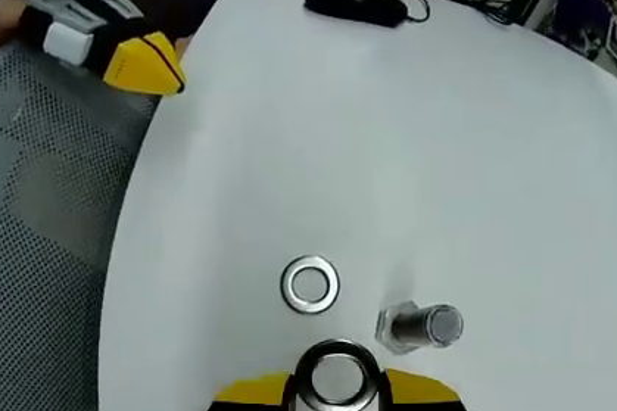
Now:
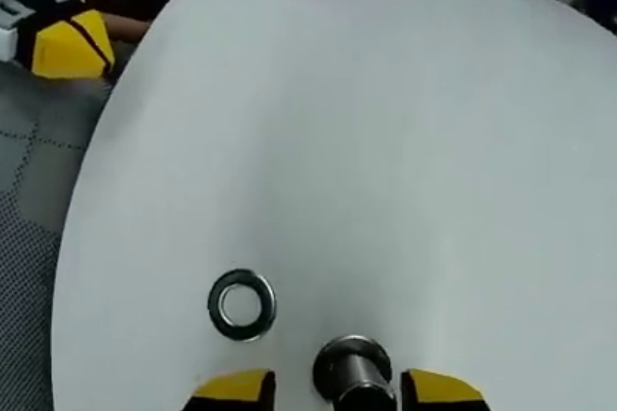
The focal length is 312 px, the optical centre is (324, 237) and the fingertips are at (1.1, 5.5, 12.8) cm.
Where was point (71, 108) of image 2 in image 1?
[117, 117]
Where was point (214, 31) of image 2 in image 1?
[252, 61]
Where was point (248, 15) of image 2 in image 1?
[279, 48]
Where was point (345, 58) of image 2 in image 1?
[367, 90]
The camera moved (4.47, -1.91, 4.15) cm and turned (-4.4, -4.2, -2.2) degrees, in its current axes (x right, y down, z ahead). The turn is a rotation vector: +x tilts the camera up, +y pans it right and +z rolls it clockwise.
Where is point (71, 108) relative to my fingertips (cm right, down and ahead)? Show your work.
In image 1: (117, 117)
Lens distortion: too large to triangulate
Depth ≈ 16.5 cm
Right of the camera ≈ -19.5 cm
Down from the camera ≈ -10.0 cm
Offset = (right, down, depth) - fingertips = (-19.5, -10.0, 16.5) - (1.1, 5.5, 12.8) = (-20.6, -15.5, 3.7) cm
Is that point where the fingertips would close? no
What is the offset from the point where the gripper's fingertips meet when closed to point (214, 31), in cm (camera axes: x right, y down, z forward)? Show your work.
In image 1: (252, 61)
Lens distortion: too large to triangulate
Depth ≈ 19.4 cm
Right of the camera ≈ -8.6 cm
Down from the camera ≈ -16.1 cm
Offset = (right, down, depth) - fingertips = (-8.6, -16.1, 19.4) - (1.1, 5.5, 12.8) = (-9.7, -21.6, 6.6) cm
Is that point where the fingertips would close? no
